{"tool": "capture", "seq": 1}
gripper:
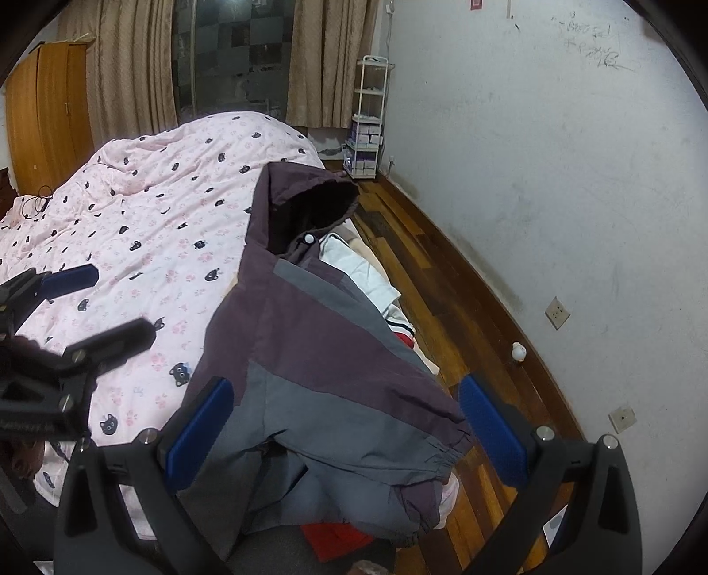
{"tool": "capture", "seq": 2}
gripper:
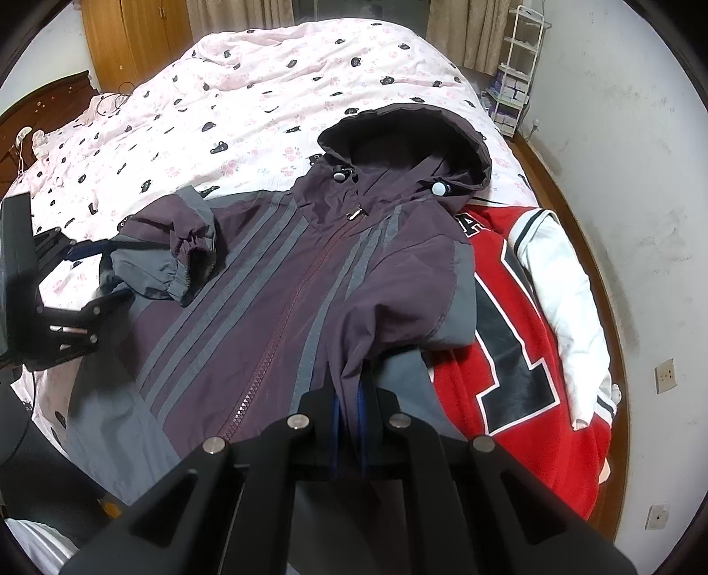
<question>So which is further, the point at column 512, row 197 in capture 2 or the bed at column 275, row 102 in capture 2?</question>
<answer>The bed at column 275, row 102 in capture 2</answer>
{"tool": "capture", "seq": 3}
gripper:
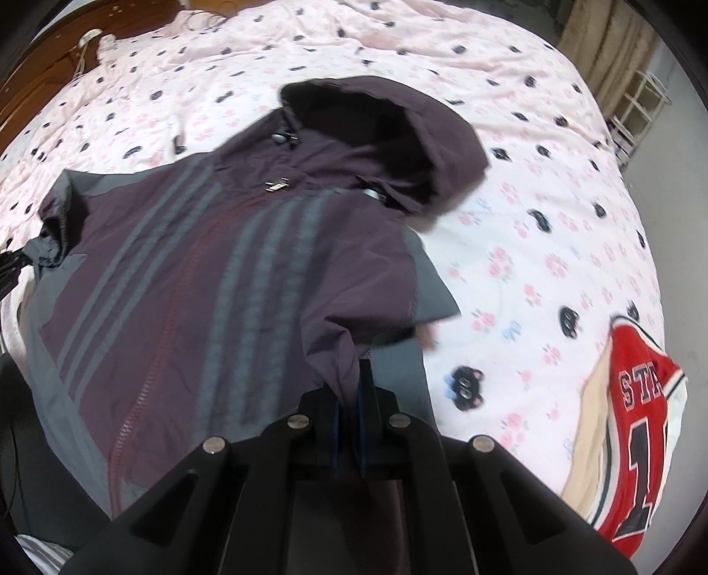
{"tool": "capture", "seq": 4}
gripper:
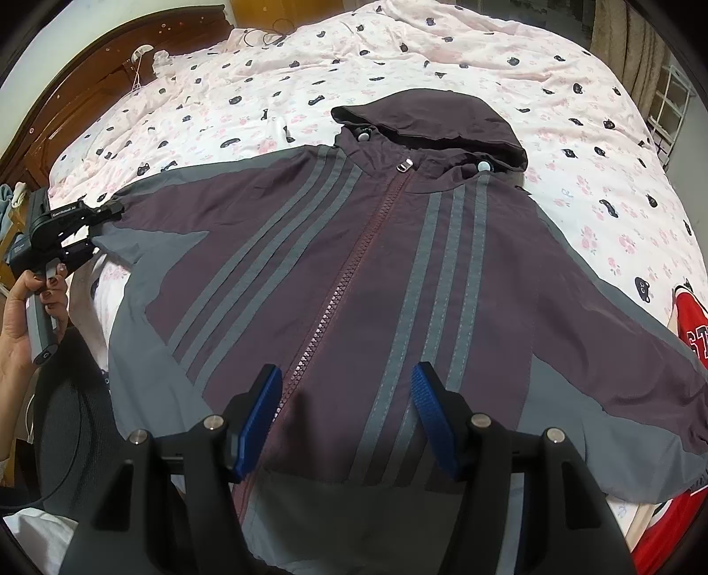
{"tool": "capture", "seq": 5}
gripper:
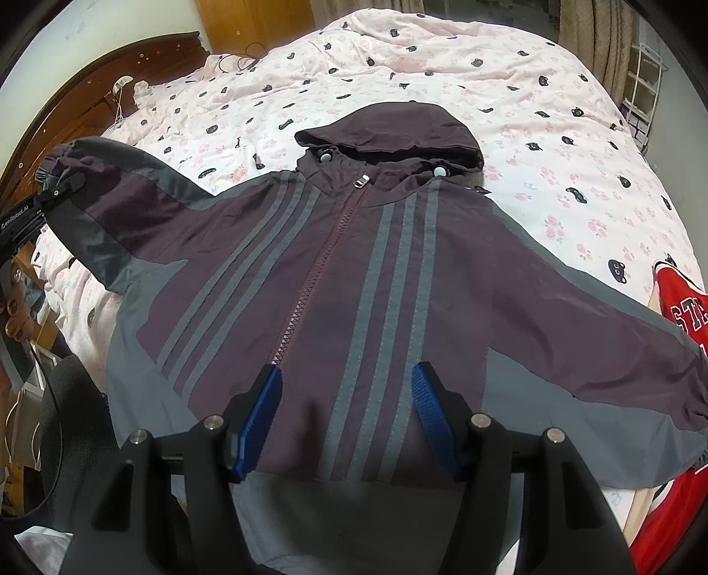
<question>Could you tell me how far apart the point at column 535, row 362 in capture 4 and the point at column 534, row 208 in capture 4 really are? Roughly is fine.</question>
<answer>13 cm</answer>
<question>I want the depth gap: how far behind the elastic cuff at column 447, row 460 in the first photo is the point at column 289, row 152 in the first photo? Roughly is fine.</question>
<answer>53 cm</answer>
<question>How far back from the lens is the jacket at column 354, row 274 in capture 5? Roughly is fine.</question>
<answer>20 cm</answer>
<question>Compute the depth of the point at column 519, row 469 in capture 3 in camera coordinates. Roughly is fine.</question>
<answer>5 cm</answer>
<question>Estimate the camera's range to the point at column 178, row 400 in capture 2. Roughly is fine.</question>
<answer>14 cm</answer>
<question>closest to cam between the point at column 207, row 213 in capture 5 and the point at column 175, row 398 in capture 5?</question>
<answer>The point at column 175, row 398 in capture 5</answer>
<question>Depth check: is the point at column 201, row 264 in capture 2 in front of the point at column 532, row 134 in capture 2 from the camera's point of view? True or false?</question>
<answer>True</answer>
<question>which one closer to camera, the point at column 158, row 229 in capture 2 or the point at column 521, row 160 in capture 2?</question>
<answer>The point at column 158, row 229 in capture 2</answer>
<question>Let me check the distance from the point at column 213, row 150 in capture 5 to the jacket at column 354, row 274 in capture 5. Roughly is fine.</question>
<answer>44 cm</answer>
